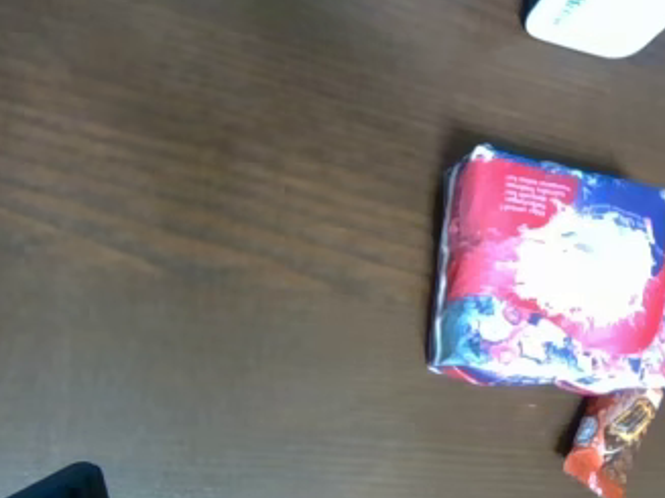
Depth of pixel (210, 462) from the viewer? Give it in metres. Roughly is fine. Pixel (210, 462) sits about 0.34 m away.
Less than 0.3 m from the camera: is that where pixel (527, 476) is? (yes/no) no
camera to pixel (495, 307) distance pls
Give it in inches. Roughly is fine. Approximately 13 in.
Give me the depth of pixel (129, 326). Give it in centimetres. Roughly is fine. Roughly 34 cm.
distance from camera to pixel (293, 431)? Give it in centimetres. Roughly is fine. It's 35 cm away.
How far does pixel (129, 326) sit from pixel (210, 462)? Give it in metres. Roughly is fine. Around 0.08 m.
